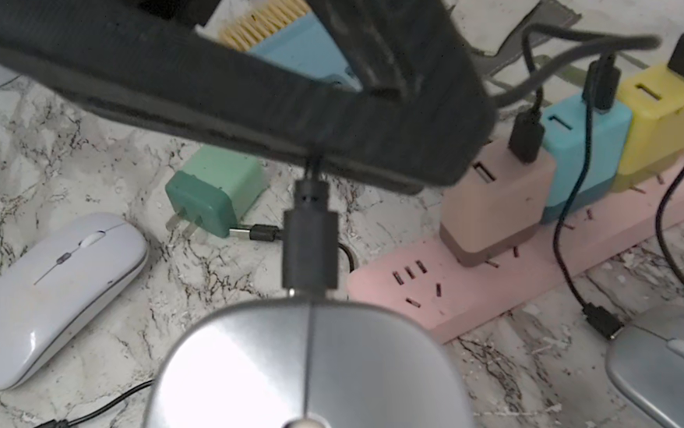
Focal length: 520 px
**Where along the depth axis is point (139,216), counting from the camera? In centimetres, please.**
about 32.4 cm

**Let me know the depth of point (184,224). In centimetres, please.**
about 31.8 cm

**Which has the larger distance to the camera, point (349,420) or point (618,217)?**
point (618,217)

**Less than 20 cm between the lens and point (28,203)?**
no

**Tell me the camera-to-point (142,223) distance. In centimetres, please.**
about 32.1 cm

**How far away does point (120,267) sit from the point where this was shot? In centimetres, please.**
about 27.8 cm

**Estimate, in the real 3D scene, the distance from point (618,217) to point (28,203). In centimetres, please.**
about 35.1 cm

